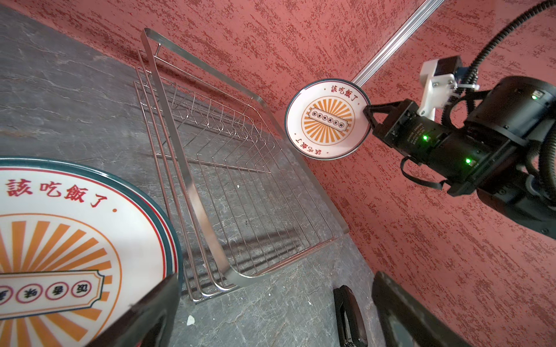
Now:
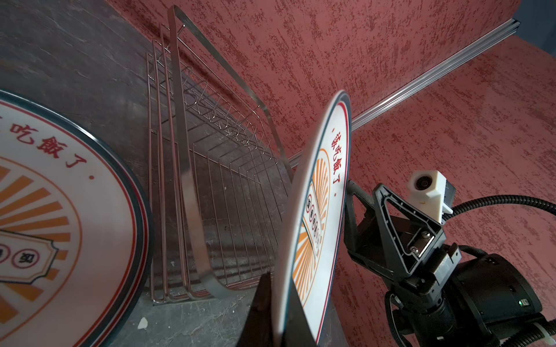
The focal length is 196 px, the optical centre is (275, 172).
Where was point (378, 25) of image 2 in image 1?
out of view
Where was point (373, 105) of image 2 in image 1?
[371, 59]
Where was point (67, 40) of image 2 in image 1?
[63, 94]
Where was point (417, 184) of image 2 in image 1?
moved
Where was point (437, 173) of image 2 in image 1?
moved
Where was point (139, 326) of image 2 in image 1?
[188, 323]
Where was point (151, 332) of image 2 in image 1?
[200, 326]
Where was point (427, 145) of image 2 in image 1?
hidden
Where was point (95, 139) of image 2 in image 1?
[109, 176]
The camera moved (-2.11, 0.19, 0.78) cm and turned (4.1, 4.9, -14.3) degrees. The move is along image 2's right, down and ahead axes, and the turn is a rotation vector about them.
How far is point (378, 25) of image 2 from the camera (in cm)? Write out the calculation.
In image 1: out of view, so can't triangulate
Depth ≈ 54.6 cm
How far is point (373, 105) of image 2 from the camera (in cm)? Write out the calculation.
In image 1: (371, 59)
Lens distortion: small, but non-square pixels can throw off triangulation
Depth ≈ 82.4 cm
